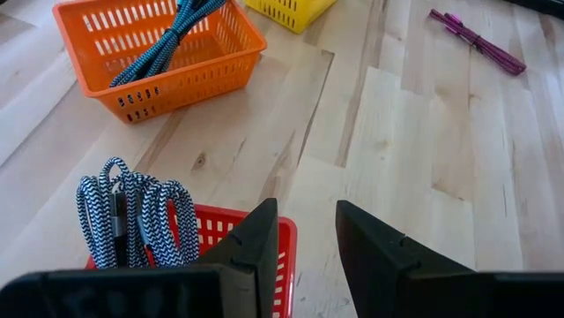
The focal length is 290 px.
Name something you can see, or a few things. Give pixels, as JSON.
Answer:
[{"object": "red basket", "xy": [220, 231]}]

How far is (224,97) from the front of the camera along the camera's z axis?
0.972 feet

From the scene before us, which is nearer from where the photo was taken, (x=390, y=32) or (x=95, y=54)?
(x=95, y=54)

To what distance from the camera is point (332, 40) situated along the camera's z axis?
1.215 ft

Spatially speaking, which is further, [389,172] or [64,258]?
[389,172]

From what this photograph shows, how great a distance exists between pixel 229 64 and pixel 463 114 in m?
0.28

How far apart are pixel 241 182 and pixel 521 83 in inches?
15.99

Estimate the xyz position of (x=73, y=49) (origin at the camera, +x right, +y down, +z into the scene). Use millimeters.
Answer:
(-172, -91, 229)

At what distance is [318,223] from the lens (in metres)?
0.25

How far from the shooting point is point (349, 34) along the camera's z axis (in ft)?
1.25

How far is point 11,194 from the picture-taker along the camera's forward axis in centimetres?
21.7

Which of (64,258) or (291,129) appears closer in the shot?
(64,258)

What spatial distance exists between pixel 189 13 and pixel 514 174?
0.37 meters

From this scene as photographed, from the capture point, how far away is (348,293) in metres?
0.22

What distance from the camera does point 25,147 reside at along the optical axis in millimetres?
236

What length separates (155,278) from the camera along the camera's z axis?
0.04 metres

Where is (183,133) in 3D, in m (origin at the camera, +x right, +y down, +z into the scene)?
(-0.095, -0.027, 0.267)

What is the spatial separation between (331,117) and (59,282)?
11.40 inches
